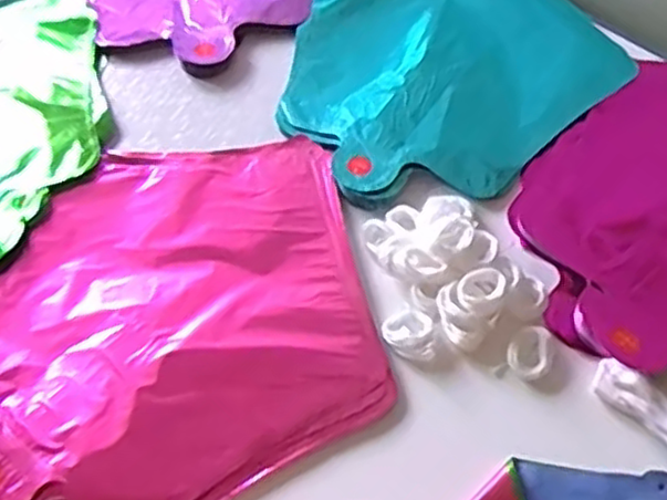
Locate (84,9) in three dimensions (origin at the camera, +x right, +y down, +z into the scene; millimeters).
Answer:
(-194, -188, 590)

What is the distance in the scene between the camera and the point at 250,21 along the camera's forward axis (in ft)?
1.883

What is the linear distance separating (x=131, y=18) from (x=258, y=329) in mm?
286

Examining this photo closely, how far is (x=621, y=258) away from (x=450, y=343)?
11.4 centimetres

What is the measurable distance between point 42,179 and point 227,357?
0.588 ft

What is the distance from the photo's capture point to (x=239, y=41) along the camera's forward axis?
0.564 metres

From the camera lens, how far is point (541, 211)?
47.9 cm

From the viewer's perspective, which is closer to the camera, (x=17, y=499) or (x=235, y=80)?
(x=17, y=499)

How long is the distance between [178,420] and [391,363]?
0.119 meters

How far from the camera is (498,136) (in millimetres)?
507

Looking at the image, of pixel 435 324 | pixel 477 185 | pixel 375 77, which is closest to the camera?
pixel 435 324

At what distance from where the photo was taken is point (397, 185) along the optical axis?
0.490m

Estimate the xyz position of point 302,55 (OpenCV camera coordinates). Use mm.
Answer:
(-23, -143, 560)

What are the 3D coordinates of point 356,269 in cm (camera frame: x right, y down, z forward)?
(1.4, 1.1, 46.1)

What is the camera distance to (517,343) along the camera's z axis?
432 millimetres

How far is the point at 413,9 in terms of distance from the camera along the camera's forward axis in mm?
583

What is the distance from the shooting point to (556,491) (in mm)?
398

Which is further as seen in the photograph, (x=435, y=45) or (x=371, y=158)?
(x=435, y=45)

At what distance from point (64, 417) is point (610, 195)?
344 mm

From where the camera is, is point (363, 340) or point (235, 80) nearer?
point (363, 340)

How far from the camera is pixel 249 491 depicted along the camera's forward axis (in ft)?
1.336

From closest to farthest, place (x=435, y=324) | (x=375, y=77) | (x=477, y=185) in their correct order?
(x=435, y=324), (x=477, y=185), (x=375, y=77)

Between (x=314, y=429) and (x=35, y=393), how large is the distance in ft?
0.508
